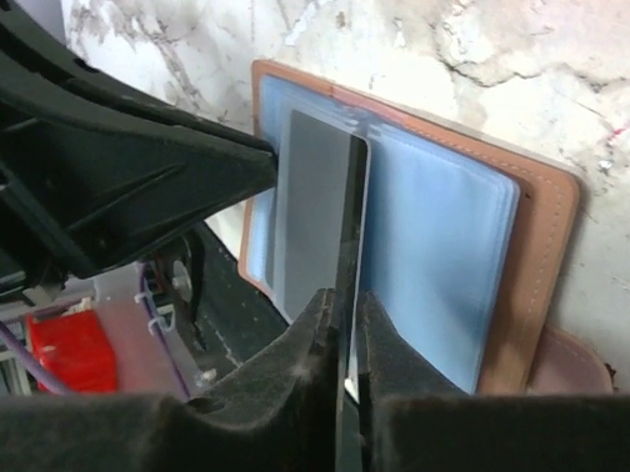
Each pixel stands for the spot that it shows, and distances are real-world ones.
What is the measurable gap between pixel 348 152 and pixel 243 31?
0.10m

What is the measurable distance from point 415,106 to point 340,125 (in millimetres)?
32

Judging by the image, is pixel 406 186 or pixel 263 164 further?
pixel 263 164

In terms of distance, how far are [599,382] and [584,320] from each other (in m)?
0.02

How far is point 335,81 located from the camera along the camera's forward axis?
19.3 cm

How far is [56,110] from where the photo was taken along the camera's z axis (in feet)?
0.60

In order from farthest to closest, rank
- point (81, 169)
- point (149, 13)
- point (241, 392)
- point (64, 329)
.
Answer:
1. point (64, 329)
2. point (149, 13)
3. point (81, 169)
4. point (241, 392)

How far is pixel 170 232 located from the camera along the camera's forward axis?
22.2 cm

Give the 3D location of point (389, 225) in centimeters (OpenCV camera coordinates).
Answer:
(2.4, -0.3, 17.3)

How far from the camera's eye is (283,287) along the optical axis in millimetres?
233

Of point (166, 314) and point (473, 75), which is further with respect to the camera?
point (166, 314)

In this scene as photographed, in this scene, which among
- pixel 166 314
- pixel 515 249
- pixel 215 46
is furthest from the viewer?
pixel 166 314

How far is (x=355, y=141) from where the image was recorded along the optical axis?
0.18 m

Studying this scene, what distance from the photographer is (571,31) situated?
114 mm

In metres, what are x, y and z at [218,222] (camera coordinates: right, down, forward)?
(-0.055, -0.008, 0.323)

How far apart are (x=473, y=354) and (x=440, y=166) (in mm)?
54

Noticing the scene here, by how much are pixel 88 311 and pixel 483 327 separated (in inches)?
29.12

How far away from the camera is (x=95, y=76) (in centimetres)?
20.9

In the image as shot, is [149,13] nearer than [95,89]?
No

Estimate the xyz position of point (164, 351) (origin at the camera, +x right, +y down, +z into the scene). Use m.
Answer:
(-0.130, 0.101, 0.491)

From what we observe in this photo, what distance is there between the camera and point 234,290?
1.070 ft

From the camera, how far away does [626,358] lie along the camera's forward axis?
0.392 feet
